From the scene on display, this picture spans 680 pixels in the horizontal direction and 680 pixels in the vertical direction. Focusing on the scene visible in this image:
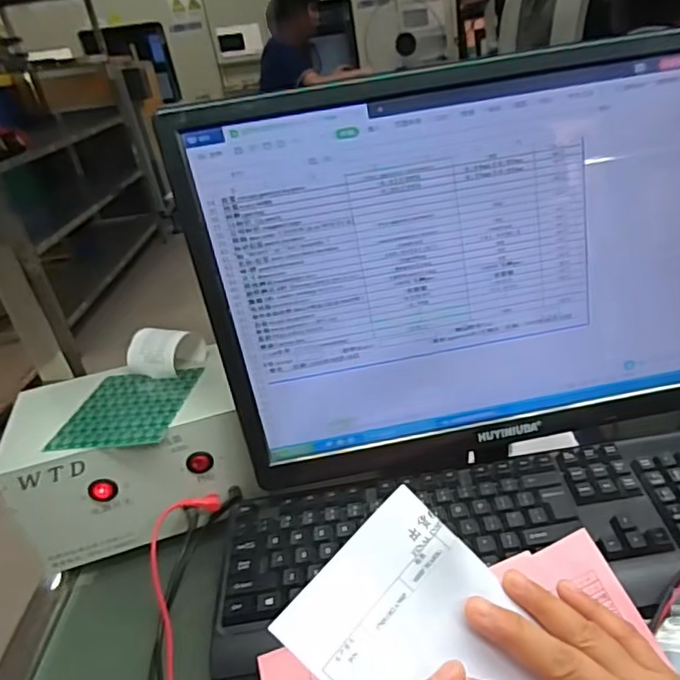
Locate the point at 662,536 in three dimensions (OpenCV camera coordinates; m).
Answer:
(0.245, 0.149, 0.416)

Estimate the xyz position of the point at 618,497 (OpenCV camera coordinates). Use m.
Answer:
(0.229, 0.129, 0.457)

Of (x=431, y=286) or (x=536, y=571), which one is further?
(x=431, y=286)

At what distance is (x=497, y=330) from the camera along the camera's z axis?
48.2cm

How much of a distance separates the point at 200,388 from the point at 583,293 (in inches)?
13.75

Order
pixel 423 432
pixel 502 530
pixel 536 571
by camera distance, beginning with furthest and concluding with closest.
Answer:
pixel 423 432 > pixel 502 530 > pixel 536 571

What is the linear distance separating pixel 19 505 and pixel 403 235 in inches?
14.78

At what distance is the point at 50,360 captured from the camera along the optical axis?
2.070 feet

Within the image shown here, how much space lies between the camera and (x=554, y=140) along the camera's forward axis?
0.442 m

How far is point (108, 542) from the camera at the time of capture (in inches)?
21.31

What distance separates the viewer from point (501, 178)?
44.9 centimetres

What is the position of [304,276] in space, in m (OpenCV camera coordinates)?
(-0.025, -0.046, 0.470)

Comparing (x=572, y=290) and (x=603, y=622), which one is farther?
(x=572, y=290)

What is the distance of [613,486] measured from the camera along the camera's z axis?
466 mm

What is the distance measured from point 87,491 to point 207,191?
26.7cm

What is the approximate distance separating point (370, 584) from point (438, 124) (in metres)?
0.316

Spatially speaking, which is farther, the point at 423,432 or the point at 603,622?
the point at 423,432

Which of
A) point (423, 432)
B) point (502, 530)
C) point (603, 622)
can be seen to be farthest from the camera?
point (423, 432)

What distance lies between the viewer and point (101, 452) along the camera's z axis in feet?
1.669

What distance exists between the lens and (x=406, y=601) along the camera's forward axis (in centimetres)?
28.4

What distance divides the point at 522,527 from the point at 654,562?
100 millimetres

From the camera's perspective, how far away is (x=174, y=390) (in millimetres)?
573

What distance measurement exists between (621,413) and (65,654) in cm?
49.7
